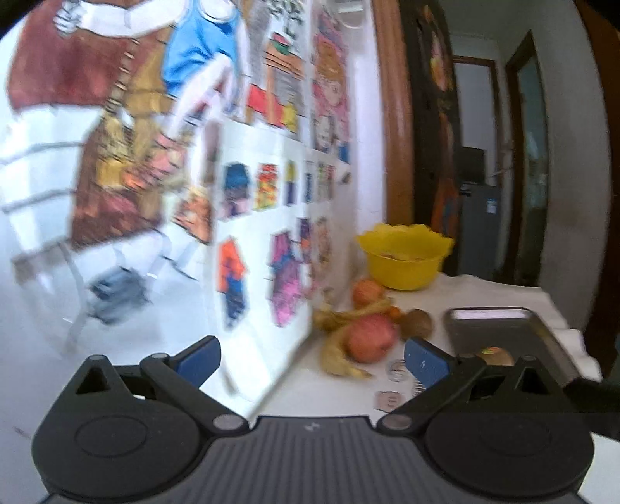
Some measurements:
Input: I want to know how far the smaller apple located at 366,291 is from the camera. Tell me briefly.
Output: That's 20.1 inches.
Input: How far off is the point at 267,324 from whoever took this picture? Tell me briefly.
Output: The depth is 12.2 inches.
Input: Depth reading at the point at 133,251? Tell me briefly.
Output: Depth: 5.8 inches.
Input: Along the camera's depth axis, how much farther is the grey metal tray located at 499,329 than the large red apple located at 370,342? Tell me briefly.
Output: 2.6 inches behind.
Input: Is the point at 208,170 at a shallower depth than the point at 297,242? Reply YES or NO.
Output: YES
